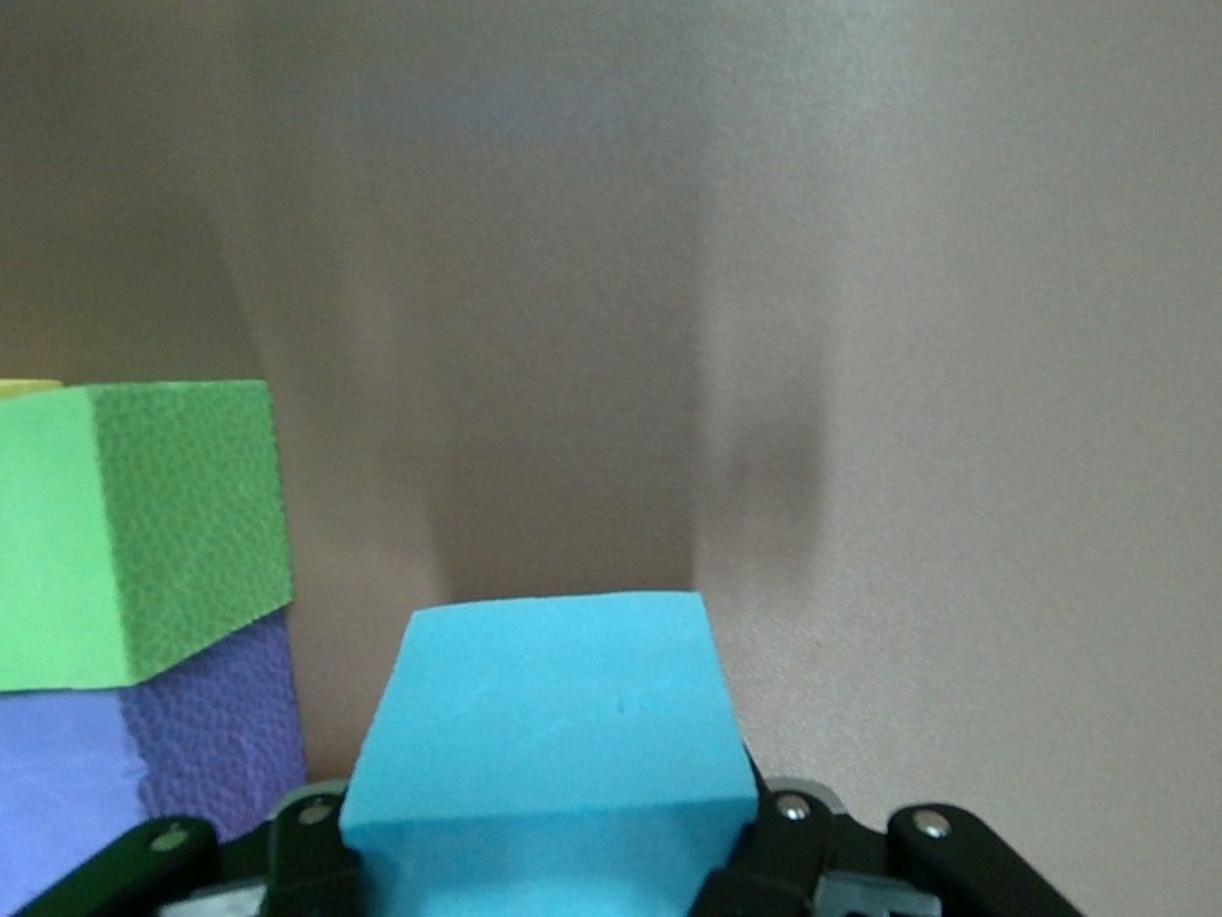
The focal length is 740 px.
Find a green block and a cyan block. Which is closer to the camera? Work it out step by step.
Green block: at (142, 507), depth ≈ 15.2 cm
Cyan block: at (554, 765), depth ≈ 11.0 cm
Comparison: 11.0 < 15.2
Answer: cyan block
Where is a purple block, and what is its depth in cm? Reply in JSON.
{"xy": [201, 740], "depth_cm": 17.1}
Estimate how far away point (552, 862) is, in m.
0.103
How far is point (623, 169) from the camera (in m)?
0.184
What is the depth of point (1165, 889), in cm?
19.2
